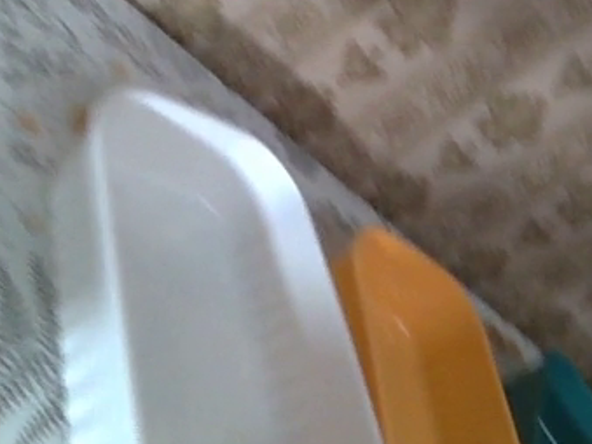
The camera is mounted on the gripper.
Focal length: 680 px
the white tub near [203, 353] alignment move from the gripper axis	left 2.6 inches, down 8.3 inches
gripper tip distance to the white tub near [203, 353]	12.6 inches
